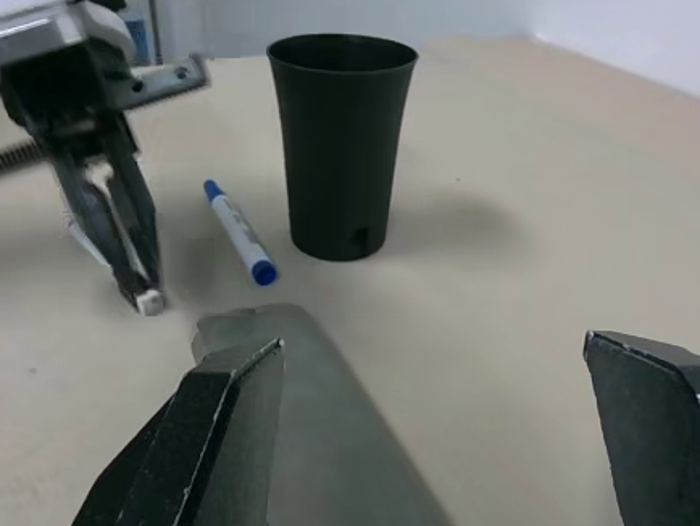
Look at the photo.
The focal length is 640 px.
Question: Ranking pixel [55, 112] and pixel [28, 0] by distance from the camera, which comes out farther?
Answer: Pixel [55, 112].

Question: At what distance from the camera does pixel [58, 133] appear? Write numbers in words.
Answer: Twenty-eight centimetres.

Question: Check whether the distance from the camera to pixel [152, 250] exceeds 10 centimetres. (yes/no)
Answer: Yes.

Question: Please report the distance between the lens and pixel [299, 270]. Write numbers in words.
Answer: Thirty-five centimetres.

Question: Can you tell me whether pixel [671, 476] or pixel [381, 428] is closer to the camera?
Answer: Pixel [671, 476].

